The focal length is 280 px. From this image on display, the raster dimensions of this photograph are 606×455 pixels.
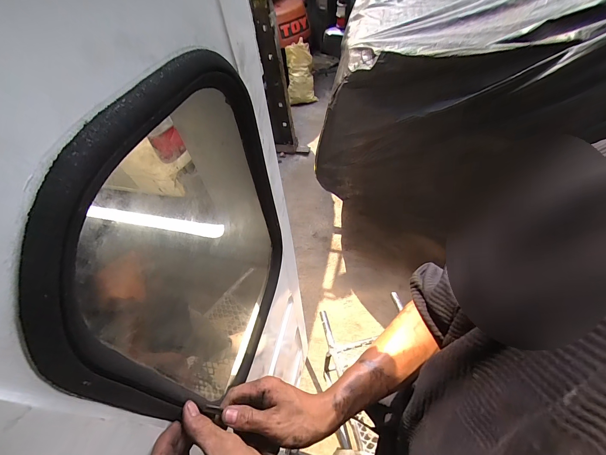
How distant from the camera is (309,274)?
215.7 cm

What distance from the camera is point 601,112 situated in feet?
3.582

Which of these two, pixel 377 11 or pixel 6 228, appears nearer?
pixel 6 228

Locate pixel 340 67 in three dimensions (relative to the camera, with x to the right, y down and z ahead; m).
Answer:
(0.174, -0.728, 1.266)

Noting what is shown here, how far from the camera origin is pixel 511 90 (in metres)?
1.096

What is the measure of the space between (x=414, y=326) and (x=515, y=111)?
49.26 inches

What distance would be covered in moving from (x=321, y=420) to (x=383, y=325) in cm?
176.3

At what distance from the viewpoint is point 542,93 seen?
1082mm

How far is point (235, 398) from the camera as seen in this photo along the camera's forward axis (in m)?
0.289

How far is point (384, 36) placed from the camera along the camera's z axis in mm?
1223

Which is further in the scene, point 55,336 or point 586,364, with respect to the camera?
point 586,364

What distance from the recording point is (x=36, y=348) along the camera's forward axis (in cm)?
11.6

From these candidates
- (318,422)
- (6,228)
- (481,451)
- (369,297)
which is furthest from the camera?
(369,297)

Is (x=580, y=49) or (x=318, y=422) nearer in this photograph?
(x=318, y=422)

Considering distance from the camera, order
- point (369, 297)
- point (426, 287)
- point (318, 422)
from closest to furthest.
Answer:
point (318, 422) < point (426, 287) < point (369, 297)

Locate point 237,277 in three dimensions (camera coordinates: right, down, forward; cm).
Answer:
(-35.4, 27.7, 152.0)

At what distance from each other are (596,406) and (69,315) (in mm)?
266

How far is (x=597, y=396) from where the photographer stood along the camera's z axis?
0.147 meters

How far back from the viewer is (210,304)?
146.1 centimetres

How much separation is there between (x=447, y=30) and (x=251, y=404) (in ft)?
4.963

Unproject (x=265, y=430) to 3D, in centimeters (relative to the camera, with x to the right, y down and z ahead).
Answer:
(-3.5, 19.5, 26.7)

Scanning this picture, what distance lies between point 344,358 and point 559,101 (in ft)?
4.490

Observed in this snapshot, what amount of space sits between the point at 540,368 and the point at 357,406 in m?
0.182
